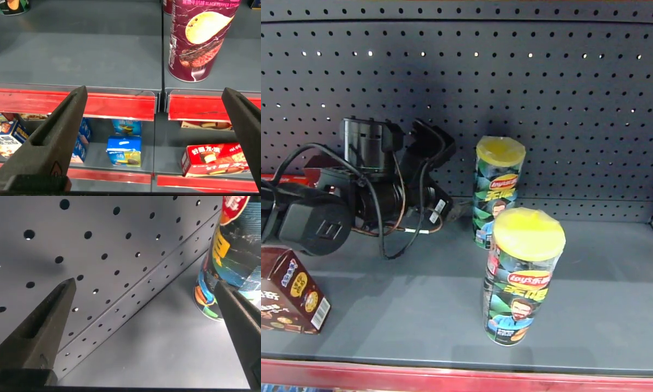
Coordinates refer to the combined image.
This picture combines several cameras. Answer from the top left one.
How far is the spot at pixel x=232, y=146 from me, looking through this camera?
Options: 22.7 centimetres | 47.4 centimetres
47.4 centimetres
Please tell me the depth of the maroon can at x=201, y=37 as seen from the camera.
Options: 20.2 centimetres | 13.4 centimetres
20.2 centimetres
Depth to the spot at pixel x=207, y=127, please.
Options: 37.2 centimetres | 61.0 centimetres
61.0 centimetres
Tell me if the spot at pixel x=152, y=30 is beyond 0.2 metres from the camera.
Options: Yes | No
Yes
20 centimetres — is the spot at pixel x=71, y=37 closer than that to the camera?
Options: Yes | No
No
